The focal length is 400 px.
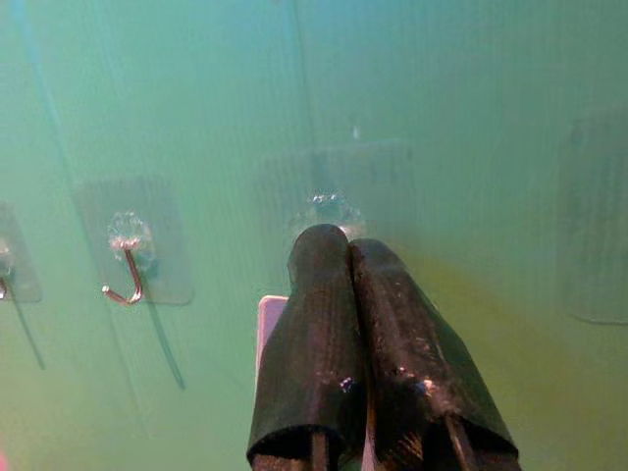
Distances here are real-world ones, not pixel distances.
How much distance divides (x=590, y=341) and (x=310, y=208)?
0.10 metres

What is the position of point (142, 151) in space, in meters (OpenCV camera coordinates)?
(-0.078, -0.036, 0.179)

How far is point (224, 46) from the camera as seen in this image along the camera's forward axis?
14.9cm

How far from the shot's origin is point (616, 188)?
0.11 meters

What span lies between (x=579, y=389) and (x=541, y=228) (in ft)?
0.19

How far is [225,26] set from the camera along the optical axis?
14.6 centimetres

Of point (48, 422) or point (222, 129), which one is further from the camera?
point (48, 422)

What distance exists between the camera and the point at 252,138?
0.508ft

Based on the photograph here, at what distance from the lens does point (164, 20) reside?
0.511 ft

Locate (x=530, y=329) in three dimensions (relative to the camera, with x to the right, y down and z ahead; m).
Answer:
(0.072, 0.033, 0.133)

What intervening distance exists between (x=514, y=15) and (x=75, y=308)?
257mm

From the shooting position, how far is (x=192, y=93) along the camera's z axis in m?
0.16

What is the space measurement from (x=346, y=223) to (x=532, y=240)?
62 millimetres

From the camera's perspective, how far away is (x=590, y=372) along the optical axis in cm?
13.0

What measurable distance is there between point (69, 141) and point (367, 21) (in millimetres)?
157

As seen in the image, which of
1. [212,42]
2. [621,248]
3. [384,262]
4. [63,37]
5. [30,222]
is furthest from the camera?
[30,222]

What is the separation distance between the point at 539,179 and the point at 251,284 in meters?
0.12

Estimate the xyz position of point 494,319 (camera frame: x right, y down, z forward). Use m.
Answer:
(0.062, 0.030, 0.136)

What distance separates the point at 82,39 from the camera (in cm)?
17.5

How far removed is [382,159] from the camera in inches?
5.36

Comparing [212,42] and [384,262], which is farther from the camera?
[212,42]

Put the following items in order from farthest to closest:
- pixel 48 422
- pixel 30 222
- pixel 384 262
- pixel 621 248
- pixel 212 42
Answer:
pixel 48 422
pixel 30 222
pixel 212 42
pixel 621 248
pixel 384 262

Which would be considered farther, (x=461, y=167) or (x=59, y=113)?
(x=59, y=113)
